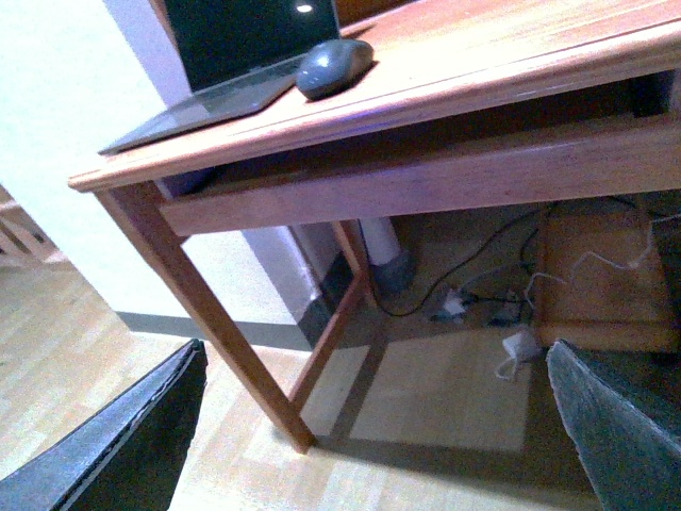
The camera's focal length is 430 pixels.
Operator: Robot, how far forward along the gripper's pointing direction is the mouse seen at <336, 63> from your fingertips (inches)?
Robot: 12.5 inches
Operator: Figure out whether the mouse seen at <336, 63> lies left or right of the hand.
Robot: left
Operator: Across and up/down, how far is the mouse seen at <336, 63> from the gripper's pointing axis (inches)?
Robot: left 0.5 inches / up 1.4 inches
